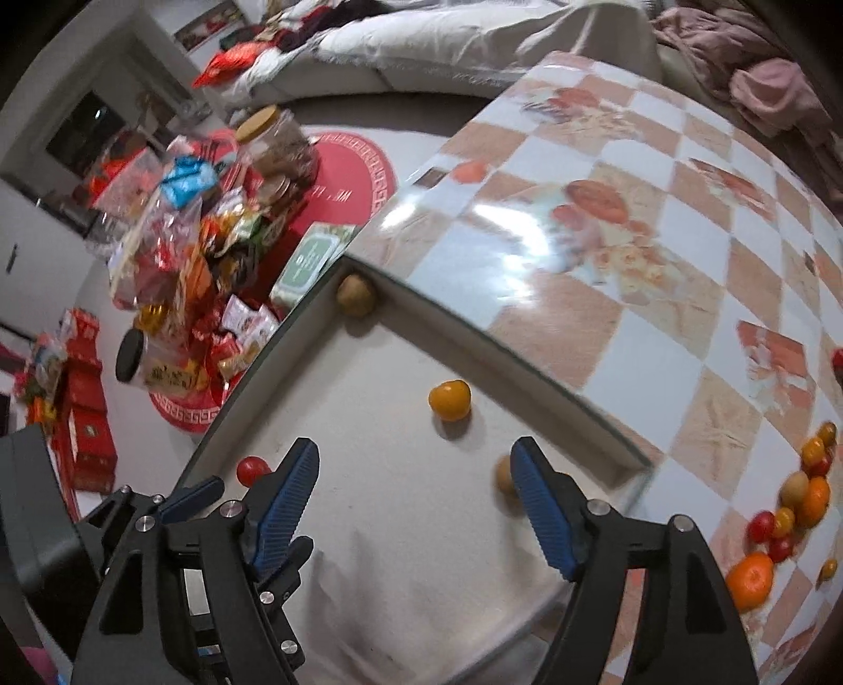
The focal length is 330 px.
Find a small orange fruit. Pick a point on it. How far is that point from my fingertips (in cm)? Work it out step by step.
Where the fingertips would meet: at (416, 449), depth ~ 12.9 cm
Small orange fruit: at (449, 400), depth ~ 16.1 cm
Ahead = object depth - fingertip depth = 16.1 - 12.9 = 3.2 cm
Right of the fingertips ~ 1.7 cm
Down from the fingertips ~ -1.6 cm
Distance = sqrt(ahead**2 + right**2 + down**2) = sqrt(3.2**2 + 1.7**2 + (-1.6)**2) = 4.0 cm
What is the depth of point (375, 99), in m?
1.229
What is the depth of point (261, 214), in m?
0.455
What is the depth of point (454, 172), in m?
0.233
